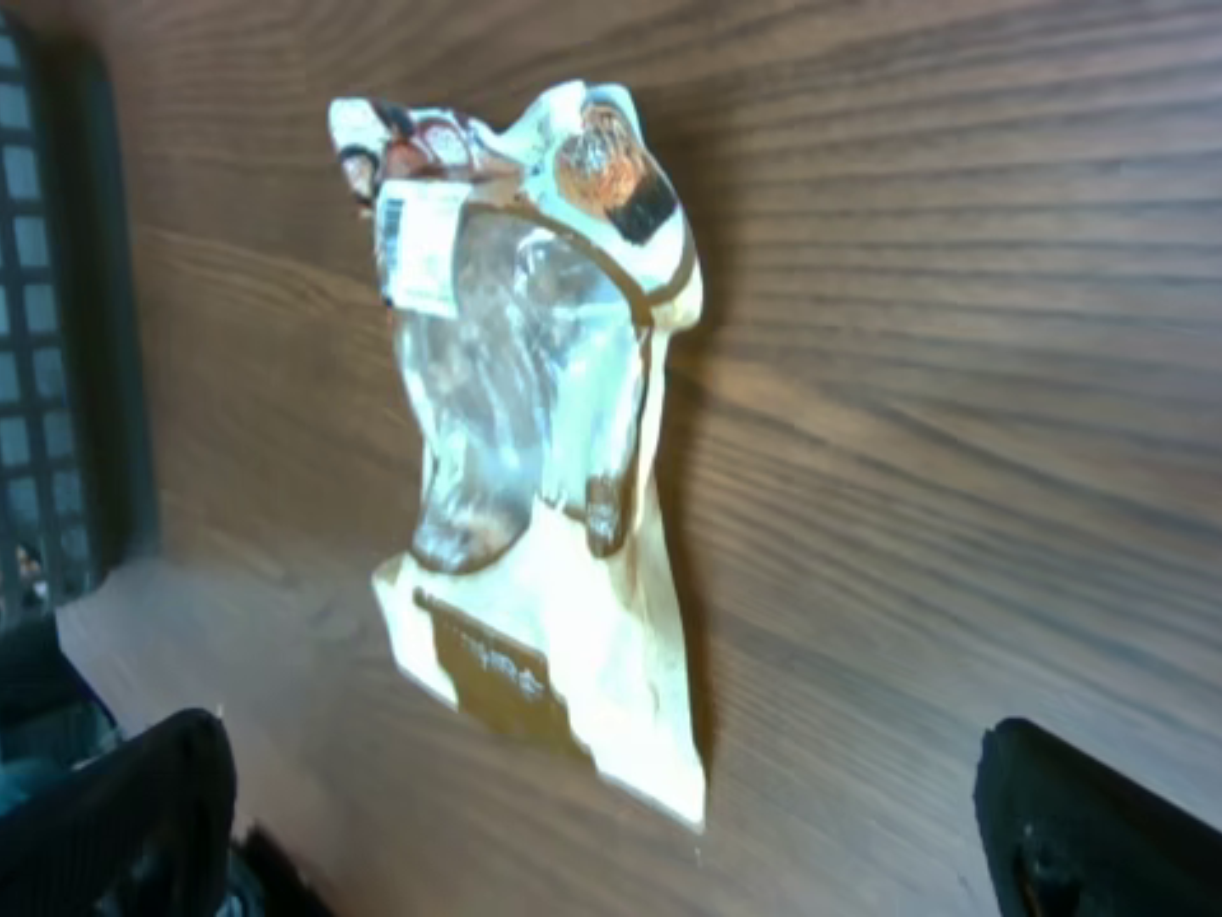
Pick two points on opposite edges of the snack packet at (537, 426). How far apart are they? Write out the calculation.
True size ≈ 19.2 cm
Endpoints: (509, 130), (568, 751)
Apparent size = sqrt((568 - 509)^2 + (751 - 130)^2) = 624 px
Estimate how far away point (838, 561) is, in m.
0.214
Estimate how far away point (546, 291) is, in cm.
22.3
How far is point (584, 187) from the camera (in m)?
0.205
